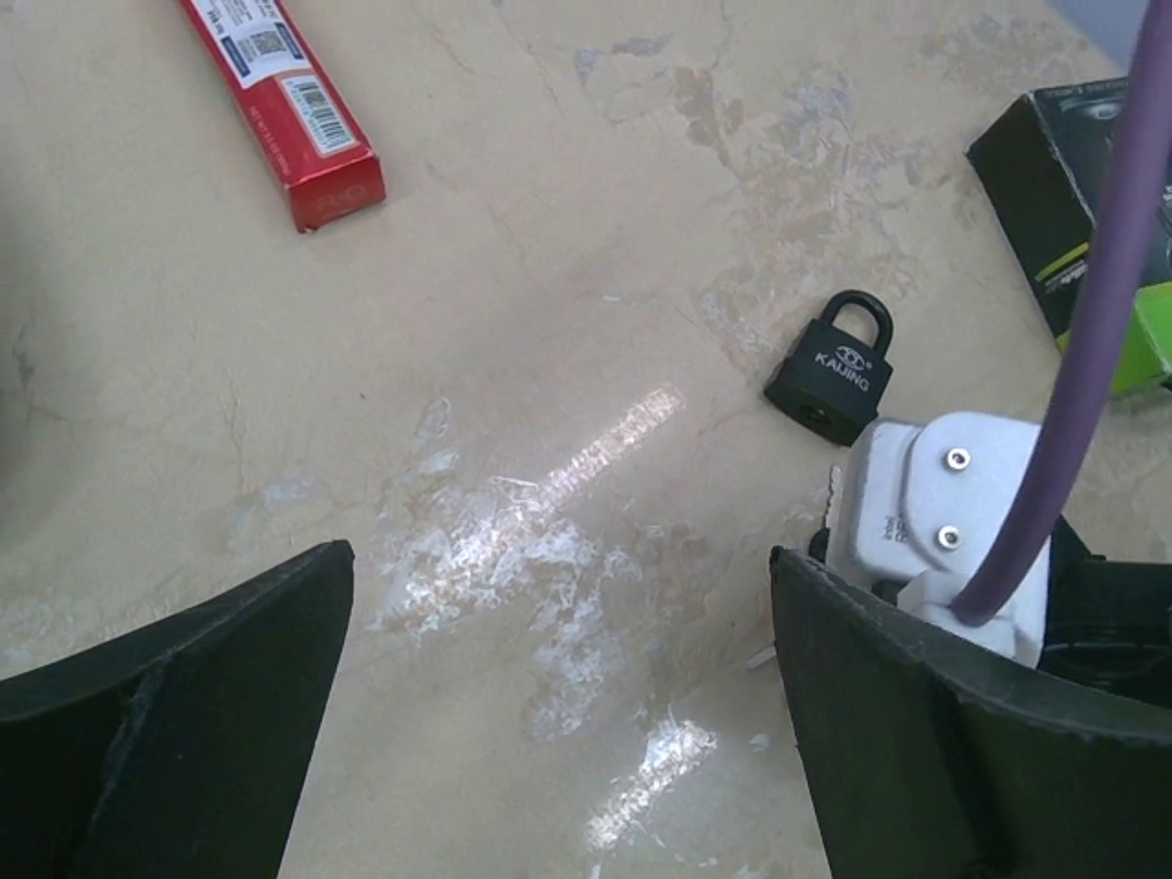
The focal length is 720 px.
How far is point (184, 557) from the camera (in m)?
0.32
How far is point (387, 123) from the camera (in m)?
0.40
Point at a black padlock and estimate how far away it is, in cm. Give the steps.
Location: (832, 379)
Edges: (803, 336), (884, 392)
Apparent size = √((884 − 803)² + (392 − 336)²) = 98 px
Physical size ≈ 5.2 cm
Depth = focal length × physical size / apparent size = 720 × 5.2 / 98 = 38.2 cm
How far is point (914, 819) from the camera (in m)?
0.08
